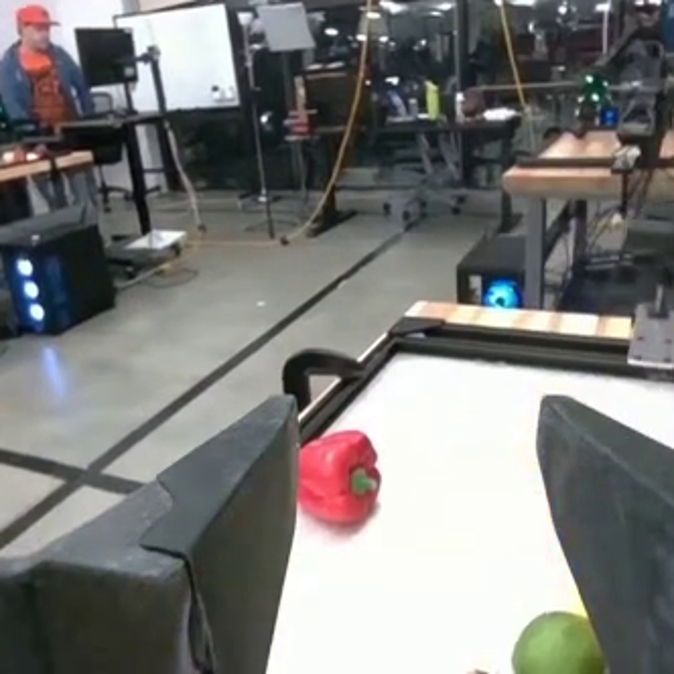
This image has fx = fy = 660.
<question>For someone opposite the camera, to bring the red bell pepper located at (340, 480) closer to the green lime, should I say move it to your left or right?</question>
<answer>Left</answer>
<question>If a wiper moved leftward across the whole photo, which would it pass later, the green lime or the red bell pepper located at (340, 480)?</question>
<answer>The red bell pepper</answer>
